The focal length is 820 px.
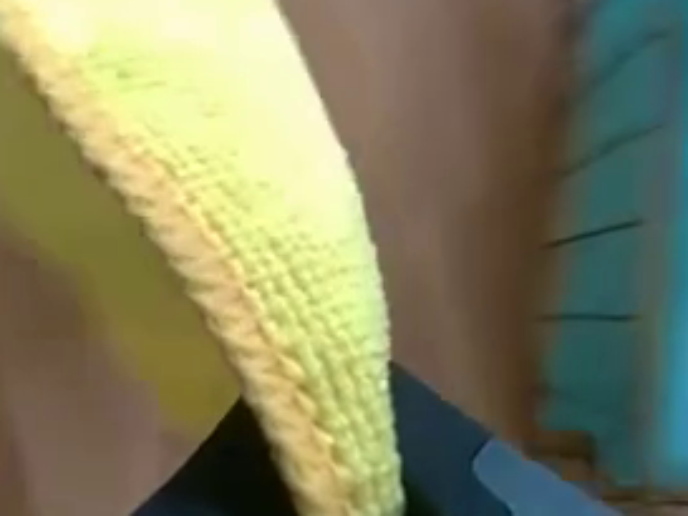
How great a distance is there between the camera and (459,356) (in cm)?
34.7

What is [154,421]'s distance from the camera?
0.317 m

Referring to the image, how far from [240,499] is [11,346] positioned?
0.891ft

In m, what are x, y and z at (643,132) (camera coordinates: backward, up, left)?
(-0.340, 0.051, -0.118)

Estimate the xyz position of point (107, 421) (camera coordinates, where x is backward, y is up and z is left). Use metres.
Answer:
(-0.313, -0.064, 0.093)

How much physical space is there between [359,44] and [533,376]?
15.7 cm

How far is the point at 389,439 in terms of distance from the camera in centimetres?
7.4

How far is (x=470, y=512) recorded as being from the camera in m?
0.064

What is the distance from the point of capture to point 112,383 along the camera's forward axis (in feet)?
1.031

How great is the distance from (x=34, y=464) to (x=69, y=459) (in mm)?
14

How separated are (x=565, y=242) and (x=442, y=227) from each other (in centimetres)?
5.4

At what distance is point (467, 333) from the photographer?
0.348 meters

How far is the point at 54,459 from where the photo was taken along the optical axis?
1.011 ft

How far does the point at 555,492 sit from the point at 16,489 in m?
0.285

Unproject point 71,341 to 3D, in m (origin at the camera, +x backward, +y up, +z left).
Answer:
(-0.311, -0.033, 0.107)

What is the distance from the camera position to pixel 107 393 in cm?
31.4

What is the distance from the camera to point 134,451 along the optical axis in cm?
31.5

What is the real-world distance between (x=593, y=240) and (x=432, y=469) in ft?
0.966
